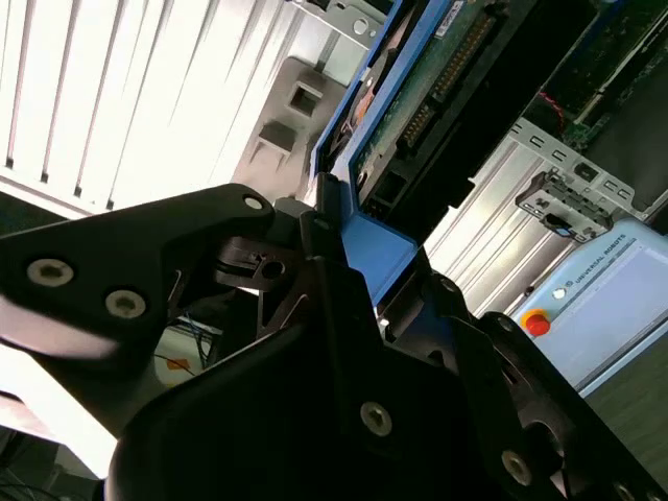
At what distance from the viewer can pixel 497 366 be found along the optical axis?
0.312 feet

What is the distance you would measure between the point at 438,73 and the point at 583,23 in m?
0.037

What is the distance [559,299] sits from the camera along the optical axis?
1.781 ft

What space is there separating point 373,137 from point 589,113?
0.394 metres

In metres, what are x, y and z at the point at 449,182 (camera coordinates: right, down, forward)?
(0.036, -0.020, 0.127)

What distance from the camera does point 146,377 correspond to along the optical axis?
7.1cm

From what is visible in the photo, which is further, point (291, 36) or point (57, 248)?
point (291, 36)

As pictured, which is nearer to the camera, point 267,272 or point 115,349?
point 115,349

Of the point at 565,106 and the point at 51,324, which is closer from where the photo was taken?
the point at 51,324

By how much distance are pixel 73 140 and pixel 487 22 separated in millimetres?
509

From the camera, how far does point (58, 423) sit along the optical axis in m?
0.069

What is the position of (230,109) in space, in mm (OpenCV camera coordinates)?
(-115, -155, 460)

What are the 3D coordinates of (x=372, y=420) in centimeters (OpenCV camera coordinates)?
(0.6, 2.8, 6.7)

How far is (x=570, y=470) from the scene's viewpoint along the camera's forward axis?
0.092m

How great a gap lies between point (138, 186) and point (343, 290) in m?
0.490

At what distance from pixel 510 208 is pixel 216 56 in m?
0.390

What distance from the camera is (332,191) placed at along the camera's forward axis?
0.494 feet

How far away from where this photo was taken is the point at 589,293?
543mm

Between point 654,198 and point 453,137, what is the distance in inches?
12.33

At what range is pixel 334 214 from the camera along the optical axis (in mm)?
136

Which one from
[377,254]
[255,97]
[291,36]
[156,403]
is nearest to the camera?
[156,403]

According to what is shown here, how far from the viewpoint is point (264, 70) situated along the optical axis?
1.440 feet

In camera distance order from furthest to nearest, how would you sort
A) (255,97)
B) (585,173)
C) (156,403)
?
(255,97)
(585,173)
(156,403)
